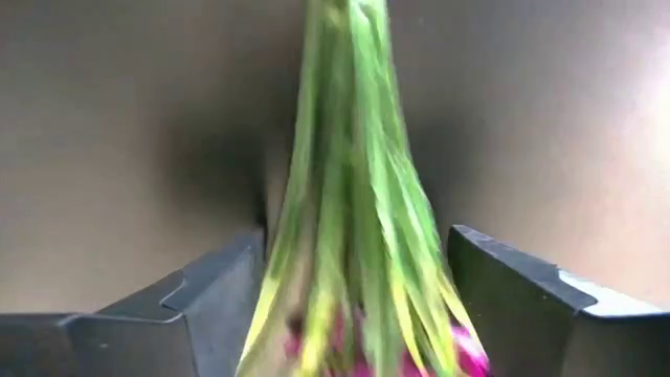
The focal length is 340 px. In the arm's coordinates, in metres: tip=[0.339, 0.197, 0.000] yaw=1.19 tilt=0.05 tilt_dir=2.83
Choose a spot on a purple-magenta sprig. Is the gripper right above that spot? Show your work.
Purple-magenta sprig: pixel (356, 209)
Spot straight below the gripper: (364, 244)
Offset right in the image ≈ -0.003 m
Offset up in the image ≈ 0.014 m
Image right, in the arm's axes = (cos(yaw), sin(yaw)) = (cos(1.19), sin(1.19)) = (0.372, 0.928)
Image up, in the arm's axes = (-sin(yaw), cos(yaw)) = (-0.928, 0.372)
Move = offset right * image right + offset up * image up = -0.003 * (0.372, 0.928) + 0.014 * (-0.928, 0.372) = (-0.014, 0.002) m
Goal = tip + move = (0.339, 0.197) + (-0.014, 0.002) = (0.325, 0.199) m
Distance to move = sqrt((-0.014)^2 + 0.002^2) = 0.014 m
Lined up (within 0.02 m)? 0.014 < 0.02, so yes
